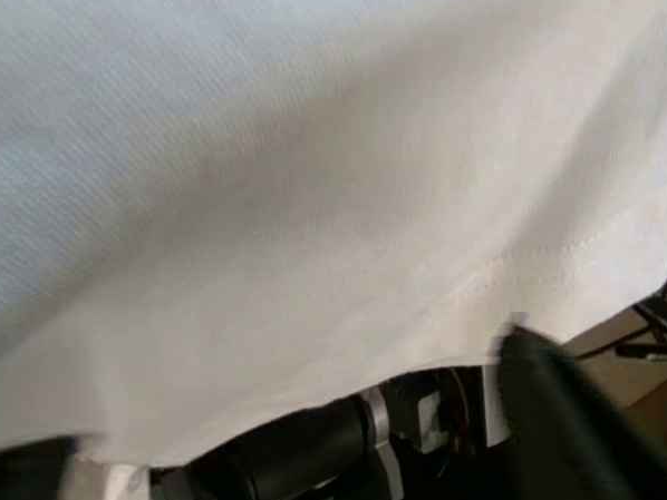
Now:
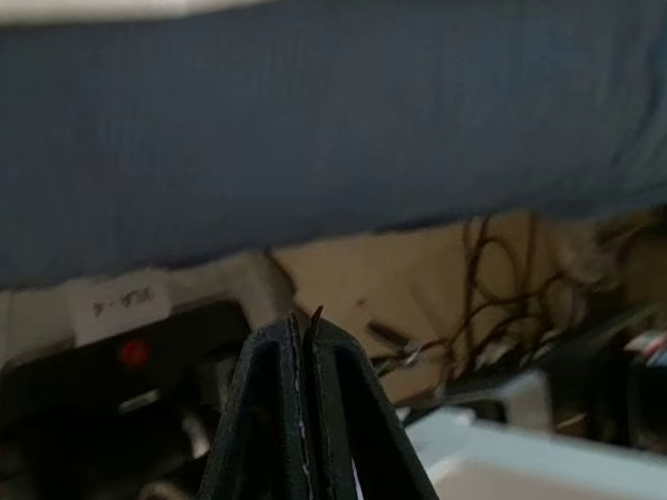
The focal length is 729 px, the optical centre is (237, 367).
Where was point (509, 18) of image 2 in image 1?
out of view
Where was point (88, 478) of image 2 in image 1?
[250, 464]
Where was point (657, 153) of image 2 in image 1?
out of view
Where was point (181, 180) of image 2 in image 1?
hidden
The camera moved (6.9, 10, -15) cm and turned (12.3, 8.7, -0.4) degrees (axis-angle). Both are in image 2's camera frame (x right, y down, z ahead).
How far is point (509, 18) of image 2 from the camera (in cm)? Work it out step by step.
Match in image 1: out of view, so can't triangulate
Depth ≈ 43.4 cm
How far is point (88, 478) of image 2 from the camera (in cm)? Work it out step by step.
Match in image 1: (250, 464)
Lens distortion: small
Corrected for the turn = (250, 464) rotated by (-12.3, -8.7, 0.4) degrees = (135, 632)
Parallax in y = 632 - 478 = 154 px
Pixels from centre = 632 - 367 = 265 px
Depth = (focal length * move down - pixels from centre * move ahead) / parallax = (729 * 10 - 265 * (-15)) / 154 = (7290 - (-3975)) / 154 = 11265 / 154 = 73.1 cm
